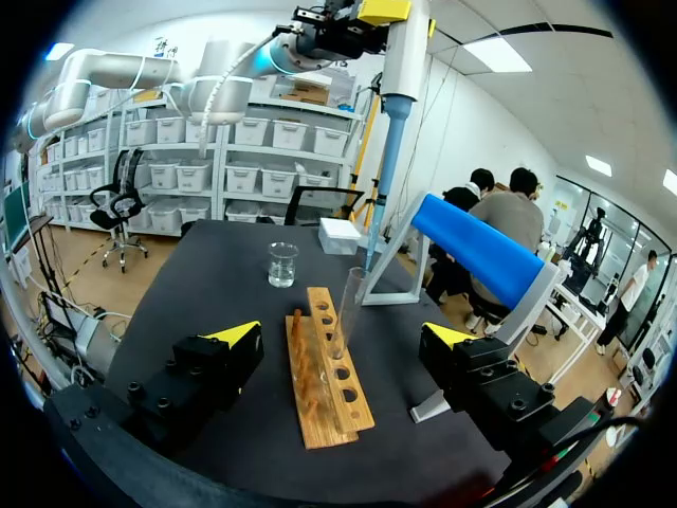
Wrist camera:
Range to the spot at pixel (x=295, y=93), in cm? About 165.6cm from the camera.
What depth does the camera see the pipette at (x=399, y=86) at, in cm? Close to 12.3cm.
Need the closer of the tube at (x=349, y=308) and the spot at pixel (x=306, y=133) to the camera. the tube at (x=349, y=308)
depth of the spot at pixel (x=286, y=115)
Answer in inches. It's roughly 75.2in from the lens.
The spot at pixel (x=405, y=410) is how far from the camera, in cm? Maybe 26.5cm.
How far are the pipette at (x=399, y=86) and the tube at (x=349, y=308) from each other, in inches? 7.8in or so.
